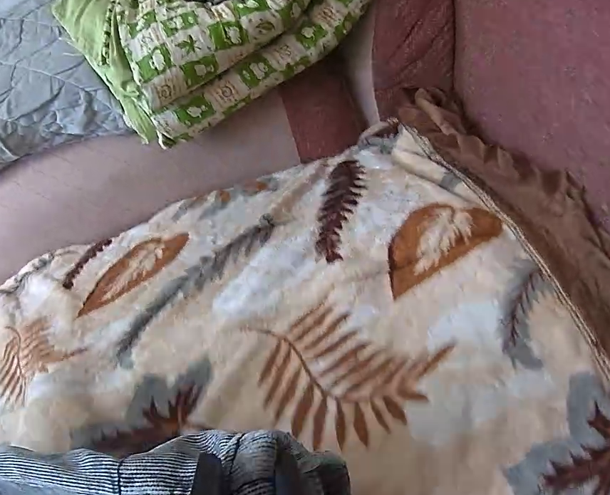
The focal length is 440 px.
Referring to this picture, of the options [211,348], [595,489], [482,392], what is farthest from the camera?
[211,348]

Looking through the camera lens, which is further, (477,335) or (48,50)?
(48,50)

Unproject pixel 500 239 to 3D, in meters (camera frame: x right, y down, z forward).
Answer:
(0.195, -0.016, 0.411)

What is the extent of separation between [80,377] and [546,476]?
41.3cm

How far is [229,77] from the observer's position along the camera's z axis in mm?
537

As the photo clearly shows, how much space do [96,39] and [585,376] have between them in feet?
2.180

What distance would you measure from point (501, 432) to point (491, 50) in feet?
1.534

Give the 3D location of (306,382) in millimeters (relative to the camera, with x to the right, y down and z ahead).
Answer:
(2, 104, 331)

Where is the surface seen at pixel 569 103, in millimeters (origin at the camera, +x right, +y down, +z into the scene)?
(270, -161, 373)

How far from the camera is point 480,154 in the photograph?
474 mm

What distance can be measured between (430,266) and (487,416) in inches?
6.41

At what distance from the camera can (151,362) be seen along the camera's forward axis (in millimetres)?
382

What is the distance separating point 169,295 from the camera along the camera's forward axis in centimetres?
45.8

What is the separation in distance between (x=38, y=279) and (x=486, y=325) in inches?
23.83

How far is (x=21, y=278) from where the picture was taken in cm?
61.4

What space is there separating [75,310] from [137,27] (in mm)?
377

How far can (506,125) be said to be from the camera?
19.73 inches

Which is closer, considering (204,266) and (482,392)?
(482,392)

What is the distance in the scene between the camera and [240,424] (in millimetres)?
309

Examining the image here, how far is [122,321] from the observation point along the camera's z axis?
0.445 meters

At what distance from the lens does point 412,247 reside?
426 mm

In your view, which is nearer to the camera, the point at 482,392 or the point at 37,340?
the point at 482,392

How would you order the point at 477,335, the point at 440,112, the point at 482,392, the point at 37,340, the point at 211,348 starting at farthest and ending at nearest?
the point at 440,112 > the point at 37,340 > the point at 211,348 > the point at 477,335 > the point at 482,392
